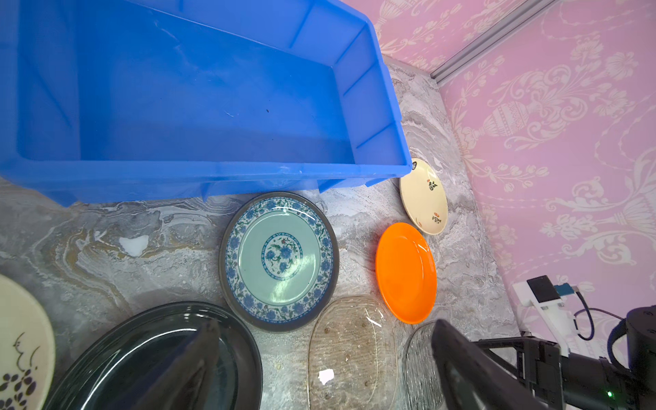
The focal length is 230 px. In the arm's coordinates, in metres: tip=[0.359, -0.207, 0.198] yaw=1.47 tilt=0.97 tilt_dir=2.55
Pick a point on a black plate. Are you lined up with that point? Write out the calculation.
Black plate: at (140, 342)
Spot straight below the gripper: (229, 308)
Offset right in the picture ≈ -0.065 m
Offset up in the picture ≈ -0.022 m
Picture right, in the arm's axes = (cos(yaw), sin(yaw)) = (cos(1.47), sin(1.47)) = (0.101, 0.995)
Picture up, in the arm's axes = (-sin(yaw), cos(yaw)) = (-0.995, 0.101)
Move = offset right * picture right + offset up * picture up = -0.065 * (0.101, 0.995) + (-0.022) * (-0.995, 0.101) = (0.015, -0.067) m
New position = tip + move = (0.359, -0.207) + (0.015, -0.067) = (0.374, -0.274) m
Length of the move = sqrt(0.015^2 + (-0.067)^2) = 0.069 m
Lined up (within 0.02 m)? 0.069 >= 0.02, so no
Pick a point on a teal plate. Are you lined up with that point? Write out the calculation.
Teal plate: at (278, 257)
Spot straight below the gripper: (229, 308)
Offset right in the picture ≈ 0.053 m
Offset up in the picture ≈ 0.051 m
Picture right, in the arm's axes = (cos(yaw), sin(yaw)) = (cos(1.47), sin(1.47)) = (0.101, 0.995)
Picture up, in the arm's axes = (-sin(yaw), cos(yaw)) = (-0.995, 0.101)
Move = offset right * picture right + offset up * picture up = 0.053 * (0.101, 0.995) + 0.051 * (-0.995, 0.101) = (-0.045, 0.058) m
New position = tip + move = (0.359, -0.207) + (-0.045, 0.058) = (0.314, -0.149) m
Length of the move = sqrt((-0.045)^2 + 0.058^2) = 0.073 m
Lined up (within 0.02 m)? 0.073 >= 0.02, so no
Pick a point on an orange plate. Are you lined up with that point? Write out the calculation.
Orange plate: at (406, 275)
Spot straight below the gripper: (229, 308)
Offset right in the picture ≈ 0.291 m
Offset up in the picture ≈ 0.037 m
Picture right, in the arm's axes = (cos(yaw), sin(yaw)) = (cos(1.47), sin(1.47)) = (0.101, 0.995)
Picture up, in the arm's axes = (-sin(yaw), cos(yaw)) = (-0.995, 0.101)
Move = offset right * picture right + offset up * picture up = 0.291 * (0.101, 0.995) + 0.037 * (-0.995, 0.101) = (-0.007, 0.293) m
New position = tip + move = (0.359, -0.207) + (-0.007, 0.293) = (0.352, 0.086) m
Length of the move = sqrt((-0.007)^2 + 0.293^2) = 0.293 m
Lined up (within 0.02 m)? 0.293 >= 0.02, so no
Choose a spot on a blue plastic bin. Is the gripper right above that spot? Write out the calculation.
Blue plastic bin: at (160, 98)
Spot straight below the gripper: (229, 308)
Offset right in the picture ≈ -0.095 m
Offset up in the picture ≈ 0.196 m
Picture right, in the arm's axes = (cos(yaw), sin(yaw)) = (cos(1.47), sin(1.47)) = (0.101, 0.995)
Picture up, in the arm's axes = (-sin(yaw), cos(yaw)) = (-0.995, 0.101)
Move = offset right * picture right + offset up * picture up = -0.095 * (0.101, 0.995) + 0.196 * (-0.995, 0.101) = (-0.205, -0.075) m
New position = tip + move = (0.359, -0.207) + (-0.205, -0.075) = (0.154, -0.282) m
Length of the move = sqrt((-0.205)^2 + (-0.075)^2) = 0.218 m
Lined up (within 0.02 m)? 0.218 >= 0.02, so no
